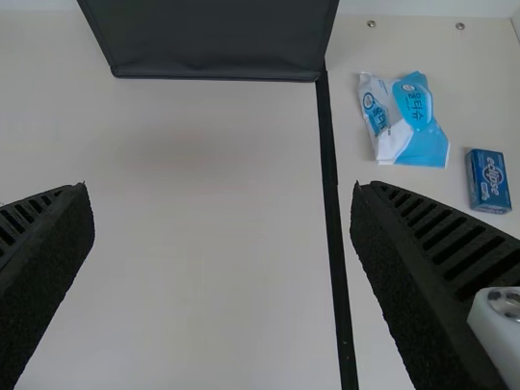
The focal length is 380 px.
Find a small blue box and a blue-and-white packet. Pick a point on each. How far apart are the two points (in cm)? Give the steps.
Small blue box: at (487, 181), depth ≈ 45.5 cm
Blue-and-white packet: at (403, 122), depth ≈ 44.1 cm
Gap across the image ≈ 12.9 cm
Depth gap = 45.5 - 44.1 = 1.4 cm
Distance = √(gap across the image² + depth gap²) = √(12.9² + 1.4²) = 13.0 cm
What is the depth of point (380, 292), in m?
0.093
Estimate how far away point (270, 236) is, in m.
0.440
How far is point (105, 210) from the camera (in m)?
0.448
